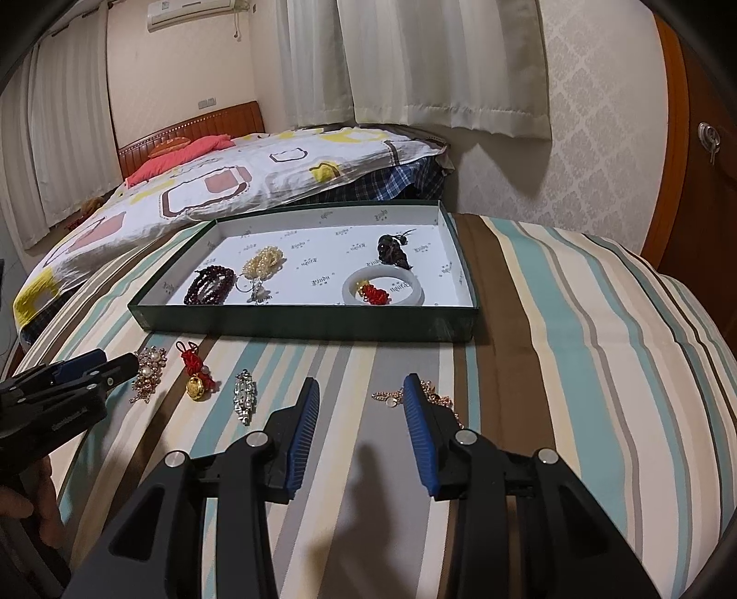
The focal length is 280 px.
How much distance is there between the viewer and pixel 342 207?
0.346 m

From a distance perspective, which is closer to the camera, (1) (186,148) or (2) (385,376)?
(2) (385,376)

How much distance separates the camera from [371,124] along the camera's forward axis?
1014 millimetres

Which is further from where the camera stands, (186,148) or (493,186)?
(186,148)

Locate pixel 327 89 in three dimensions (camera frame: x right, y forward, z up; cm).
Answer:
(-14.9, 96.9, 102.9)

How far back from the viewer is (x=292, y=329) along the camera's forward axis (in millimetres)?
208

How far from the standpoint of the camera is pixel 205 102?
1.693 metres

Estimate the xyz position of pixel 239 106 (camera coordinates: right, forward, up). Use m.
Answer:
(-1.097, 1.863, 1.908)

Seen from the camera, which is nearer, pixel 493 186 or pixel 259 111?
pixel 493 186

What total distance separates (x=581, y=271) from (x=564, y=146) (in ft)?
1.784

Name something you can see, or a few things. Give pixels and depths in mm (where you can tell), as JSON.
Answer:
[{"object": "green box", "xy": [300, 325], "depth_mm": 204}, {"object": "silver brooch", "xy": [244, 396], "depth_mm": 176}, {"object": "wooden door", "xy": [700, 161]}, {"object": "white bangle", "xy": [383, 288]}, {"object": "rose-gold chain", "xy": [392, 399]}, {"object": "gold pearl brooch", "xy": [149, 376], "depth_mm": 183}]

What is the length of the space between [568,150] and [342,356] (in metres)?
0.784

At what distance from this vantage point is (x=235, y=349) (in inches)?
8.38

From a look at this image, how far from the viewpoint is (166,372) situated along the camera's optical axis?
197 mm

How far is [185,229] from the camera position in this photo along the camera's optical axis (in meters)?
0.482

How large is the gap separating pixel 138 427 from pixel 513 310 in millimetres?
322

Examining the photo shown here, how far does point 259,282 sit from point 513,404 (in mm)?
254

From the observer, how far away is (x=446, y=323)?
0.617 feet
